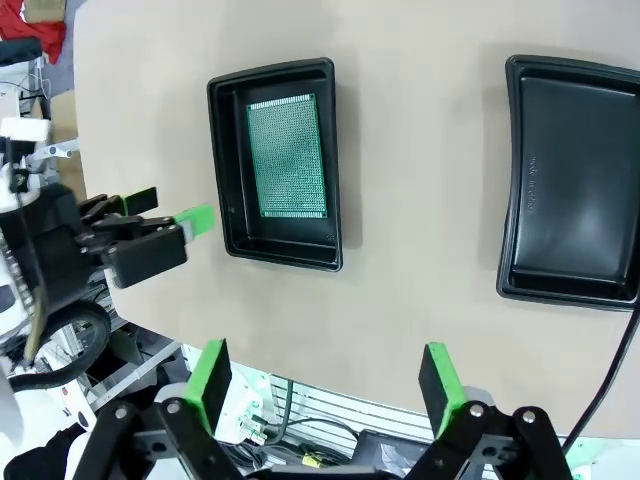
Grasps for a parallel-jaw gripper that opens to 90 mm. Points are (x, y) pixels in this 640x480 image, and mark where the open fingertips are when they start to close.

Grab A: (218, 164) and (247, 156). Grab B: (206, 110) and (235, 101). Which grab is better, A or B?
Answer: A

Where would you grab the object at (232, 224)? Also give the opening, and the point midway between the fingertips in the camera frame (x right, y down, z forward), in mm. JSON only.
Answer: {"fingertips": [[251, 268], [266, 223]], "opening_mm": 61, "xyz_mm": [-68, -3, 389]}

